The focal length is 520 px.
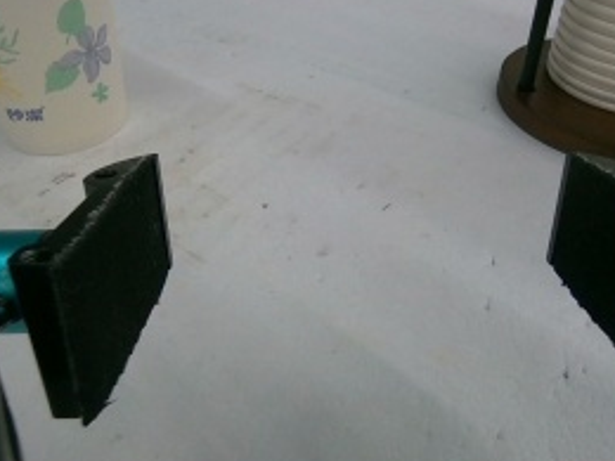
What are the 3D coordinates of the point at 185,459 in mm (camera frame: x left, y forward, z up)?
(29, 125, -55)

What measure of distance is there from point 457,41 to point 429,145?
0.111 metres

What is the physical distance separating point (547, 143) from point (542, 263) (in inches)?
2.79

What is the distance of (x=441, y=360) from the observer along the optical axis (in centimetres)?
14.3

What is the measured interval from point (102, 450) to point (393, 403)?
7.3 cm

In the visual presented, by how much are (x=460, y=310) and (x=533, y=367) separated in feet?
0.083

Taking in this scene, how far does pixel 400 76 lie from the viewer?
26.2cm

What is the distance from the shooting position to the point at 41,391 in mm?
138

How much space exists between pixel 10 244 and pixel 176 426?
71 millimetres

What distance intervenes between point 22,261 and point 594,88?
0.224 m

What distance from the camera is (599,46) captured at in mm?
203

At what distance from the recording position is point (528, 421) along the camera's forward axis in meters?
0.130

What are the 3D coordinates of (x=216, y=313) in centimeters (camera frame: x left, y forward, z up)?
(2.7, 15.6, -2.5)

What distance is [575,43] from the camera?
8.39 inches

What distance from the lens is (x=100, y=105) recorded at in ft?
0.697

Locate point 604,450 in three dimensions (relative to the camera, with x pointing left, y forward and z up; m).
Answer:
(-0.072, 0.124, -0.053)

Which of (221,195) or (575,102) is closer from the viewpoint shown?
(221,195)

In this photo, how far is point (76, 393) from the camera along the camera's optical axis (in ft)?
0.240

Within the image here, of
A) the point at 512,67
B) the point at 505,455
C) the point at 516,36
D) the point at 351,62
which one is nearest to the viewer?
the point at 505,455

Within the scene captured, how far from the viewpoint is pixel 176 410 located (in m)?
0.134

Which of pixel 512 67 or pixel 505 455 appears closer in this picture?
pixel 505 455

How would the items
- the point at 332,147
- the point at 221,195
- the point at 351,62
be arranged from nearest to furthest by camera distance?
the point at 221,195
the point at 332,147
the point at 351,62

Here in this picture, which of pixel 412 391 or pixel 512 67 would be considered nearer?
pixel 412 391
